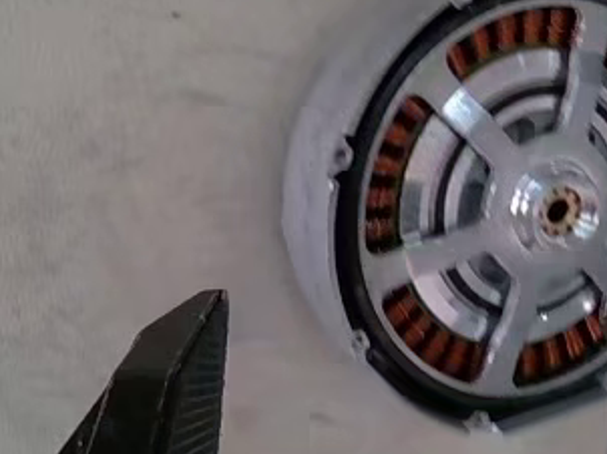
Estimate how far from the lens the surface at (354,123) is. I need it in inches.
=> roughly 5.7 in
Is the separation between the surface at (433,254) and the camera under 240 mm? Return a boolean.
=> true
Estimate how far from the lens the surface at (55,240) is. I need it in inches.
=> roughly 5.9 in
